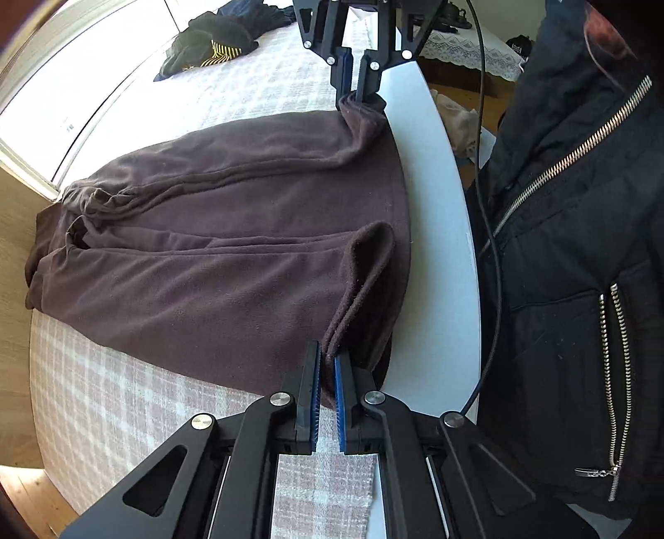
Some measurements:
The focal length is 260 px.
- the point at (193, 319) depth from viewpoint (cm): 16.2
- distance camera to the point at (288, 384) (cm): 10.0
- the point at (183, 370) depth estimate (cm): 16.7
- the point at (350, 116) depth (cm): 19.6
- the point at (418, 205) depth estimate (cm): 19.5
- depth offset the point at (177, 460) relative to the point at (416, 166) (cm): -14.8
